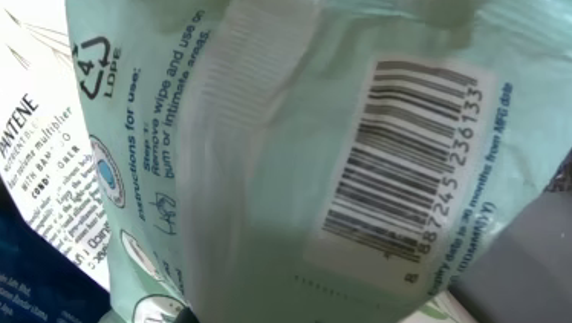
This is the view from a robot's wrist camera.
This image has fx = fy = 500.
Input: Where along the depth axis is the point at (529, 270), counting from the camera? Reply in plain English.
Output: The image puts the point at (529, 270) at a depth of 15.1 cm.
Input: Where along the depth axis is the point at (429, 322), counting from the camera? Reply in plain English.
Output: The image puts the point at (429, 322) at a depth of 12.4 cm.
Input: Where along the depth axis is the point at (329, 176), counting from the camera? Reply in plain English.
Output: The image puts the point at (329, 176) at a depth of 6.2 cm.
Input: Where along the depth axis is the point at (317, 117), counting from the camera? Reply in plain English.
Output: The image puts the point at (317, 117) at a depth of 6.4 cm.
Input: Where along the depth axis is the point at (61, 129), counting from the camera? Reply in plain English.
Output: The image puts the point at (61, 129) at a depth of 11.6 cm.
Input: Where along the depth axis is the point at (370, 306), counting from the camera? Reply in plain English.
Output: The image puts the point at (370, 306) at a depth of 6.2 cm.
